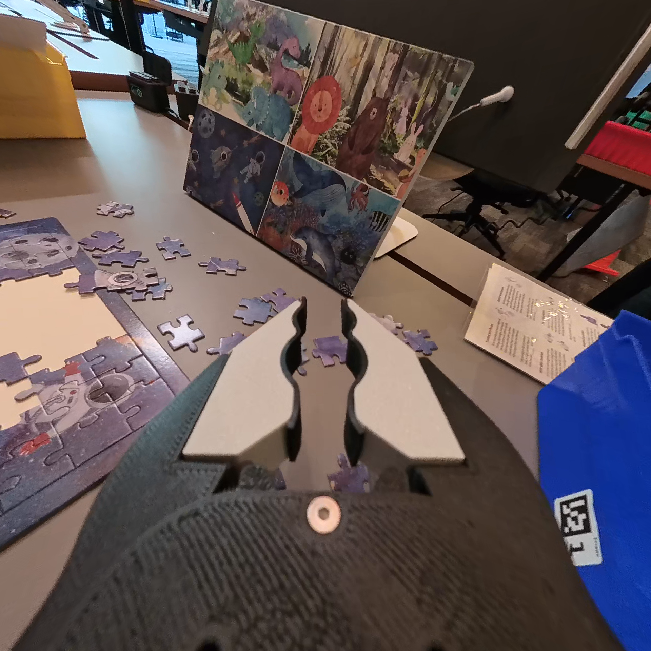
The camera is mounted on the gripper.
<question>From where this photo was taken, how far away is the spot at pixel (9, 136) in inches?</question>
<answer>Approximately 15.6 in.</answer>
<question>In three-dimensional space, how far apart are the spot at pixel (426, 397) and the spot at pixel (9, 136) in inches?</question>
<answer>Approximately 25.7 in.</answer>
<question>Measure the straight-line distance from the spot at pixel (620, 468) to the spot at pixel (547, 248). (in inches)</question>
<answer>Approximately 119.8 in.</answer>
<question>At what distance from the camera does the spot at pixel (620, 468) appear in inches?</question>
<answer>Approximately 6.0 in.</answer>
